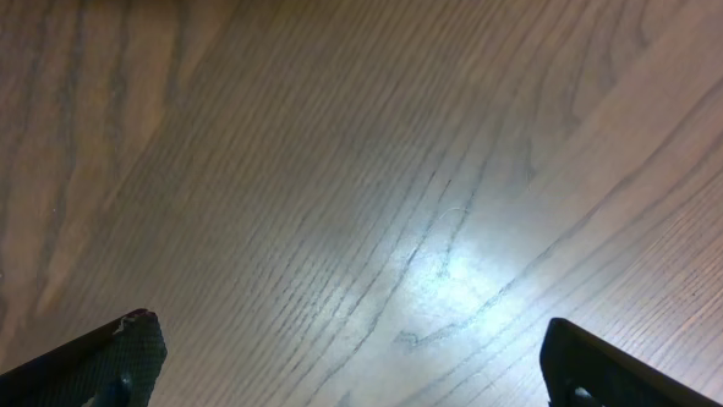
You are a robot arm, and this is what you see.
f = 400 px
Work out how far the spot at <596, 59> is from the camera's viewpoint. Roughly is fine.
208 millimetres

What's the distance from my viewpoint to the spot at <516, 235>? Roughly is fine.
235 millimetres

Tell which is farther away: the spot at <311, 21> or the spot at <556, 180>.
the spot at <556, 180>

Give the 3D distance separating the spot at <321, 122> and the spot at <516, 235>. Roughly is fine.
131 millimetres

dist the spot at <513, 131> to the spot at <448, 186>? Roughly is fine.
45 millimetres

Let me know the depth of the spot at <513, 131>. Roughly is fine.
214 millimetres

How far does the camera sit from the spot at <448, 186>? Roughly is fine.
219 millimetres

